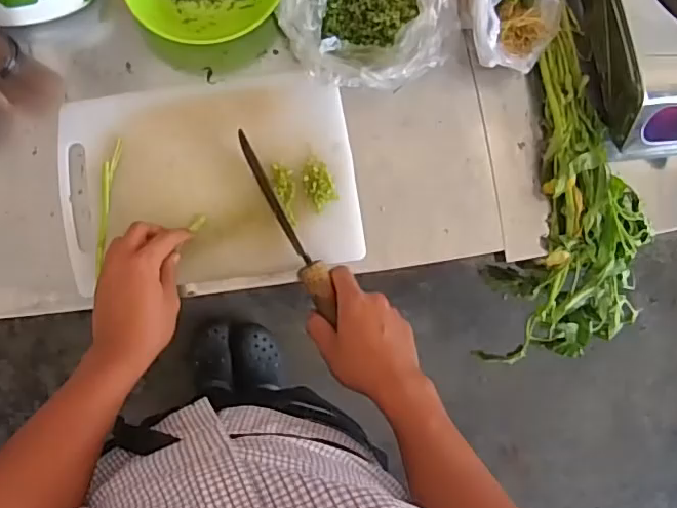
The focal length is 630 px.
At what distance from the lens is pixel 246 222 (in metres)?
0.636

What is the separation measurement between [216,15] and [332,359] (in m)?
0.376

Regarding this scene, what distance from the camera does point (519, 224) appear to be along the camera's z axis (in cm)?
68.1

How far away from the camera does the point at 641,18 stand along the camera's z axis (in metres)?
0.585

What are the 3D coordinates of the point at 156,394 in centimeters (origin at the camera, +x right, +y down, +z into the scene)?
(-39.8, 32.1, 135.0)

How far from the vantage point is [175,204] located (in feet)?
2.035

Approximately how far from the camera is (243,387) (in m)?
1.365

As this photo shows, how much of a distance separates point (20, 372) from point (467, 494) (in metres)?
1.187

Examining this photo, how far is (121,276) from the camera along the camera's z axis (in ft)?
1.746

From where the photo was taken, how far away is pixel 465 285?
1401 mm

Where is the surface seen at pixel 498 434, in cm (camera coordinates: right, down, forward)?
(40.5, 44.0, 147.8)

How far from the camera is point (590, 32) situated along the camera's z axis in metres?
0.675

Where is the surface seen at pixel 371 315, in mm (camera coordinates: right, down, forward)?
(31, 56, 581)

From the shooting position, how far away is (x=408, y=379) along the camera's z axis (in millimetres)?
544
